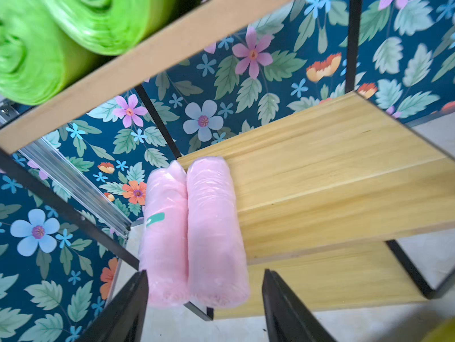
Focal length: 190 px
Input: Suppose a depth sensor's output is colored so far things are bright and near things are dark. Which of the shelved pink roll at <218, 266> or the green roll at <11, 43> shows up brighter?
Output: The shelved pink roll
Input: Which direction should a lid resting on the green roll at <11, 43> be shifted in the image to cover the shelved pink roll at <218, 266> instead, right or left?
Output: Right
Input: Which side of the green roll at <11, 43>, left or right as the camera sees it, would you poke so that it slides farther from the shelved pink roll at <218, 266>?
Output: Right
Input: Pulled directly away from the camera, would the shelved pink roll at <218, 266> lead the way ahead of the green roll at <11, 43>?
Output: Yes
